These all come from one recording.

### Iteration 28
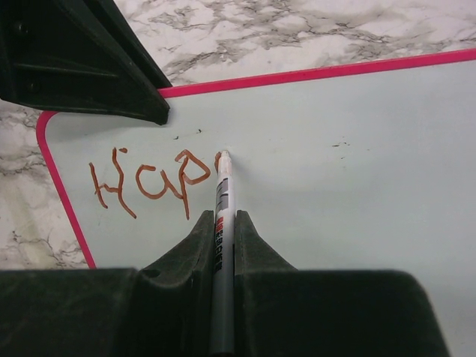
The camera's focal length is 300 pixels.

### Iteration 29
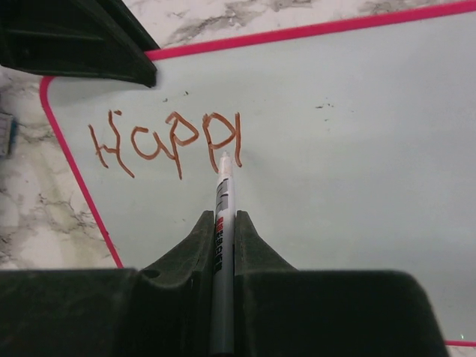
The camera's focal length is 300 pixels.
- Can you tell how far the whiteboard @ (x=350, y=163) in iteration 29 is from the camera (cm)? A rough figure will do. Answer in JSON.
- {"answer_cm": 20}
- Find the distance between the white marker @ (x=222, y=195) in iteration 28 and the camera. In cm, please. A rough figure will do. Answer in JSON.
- {"answer_cm": 15}
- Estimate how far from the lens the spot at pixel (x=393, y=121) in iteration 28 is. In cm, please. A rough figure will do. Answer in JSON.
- {"answer_cm": 18}
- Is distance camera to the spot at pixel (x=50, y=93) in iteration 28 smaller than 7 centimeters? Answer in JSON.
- {"answer": false}
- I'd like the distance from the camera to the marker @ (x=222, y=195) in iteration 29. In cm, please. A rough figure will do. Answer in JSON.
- {"answer_cm": 15}
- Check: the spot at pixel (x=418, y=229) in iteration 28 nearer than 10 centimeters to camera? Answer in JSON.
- {"answer": false}
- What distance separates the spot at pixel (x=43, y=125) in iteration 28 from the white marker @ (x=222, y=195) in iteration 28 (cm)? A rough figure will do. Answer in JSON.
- {"answer_cm": 13}
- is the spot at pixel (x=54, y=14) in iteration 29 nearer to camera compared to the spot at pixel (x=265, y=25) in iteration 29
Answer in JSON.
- {"answer": true}
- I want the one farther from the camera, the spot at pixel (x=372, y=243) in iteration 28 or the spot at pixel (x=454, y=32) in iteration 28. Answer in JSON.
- {"answer": "spot at pixel (x=454, y=32) in iteration 28"}
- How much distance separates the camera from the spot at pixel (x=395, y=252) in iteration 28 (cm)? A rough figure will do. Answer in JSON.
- {"answer_cm": 21}
